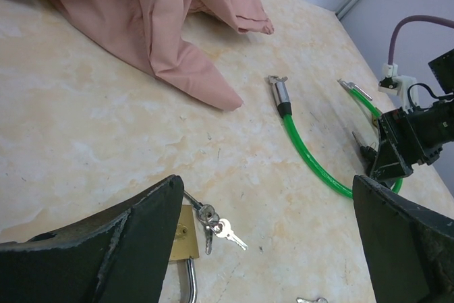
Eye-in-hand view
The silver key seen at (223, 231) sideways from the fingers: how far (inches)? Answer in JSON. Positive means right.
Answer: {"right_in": -1.8}
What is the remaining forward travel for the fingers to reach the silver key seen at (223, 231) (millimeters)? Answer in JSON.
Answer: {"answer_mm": 44}
